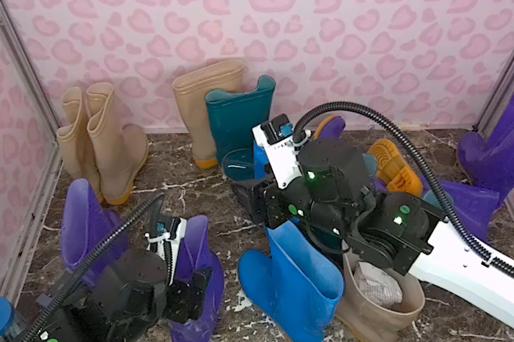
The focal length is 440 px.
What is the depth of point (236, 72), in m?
0.982
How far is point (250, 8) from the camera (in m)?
1.004
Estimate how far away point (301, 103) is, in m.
1.212
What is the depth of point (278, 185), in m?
0.596
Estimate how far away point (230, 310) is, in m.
0.911
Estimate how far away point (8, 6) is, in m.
0.987
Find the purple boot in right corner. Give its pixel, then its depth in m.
(494, 160), 1.003 m
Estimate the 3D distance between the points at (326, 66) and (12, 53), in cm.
75.0
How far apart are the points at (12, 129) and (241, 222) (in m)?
0.595
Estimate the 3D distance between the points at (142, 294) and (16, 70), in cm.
81.8
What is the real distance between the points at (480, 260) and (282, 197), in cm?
24.4
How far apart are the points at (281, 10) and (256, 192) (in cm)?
56.9
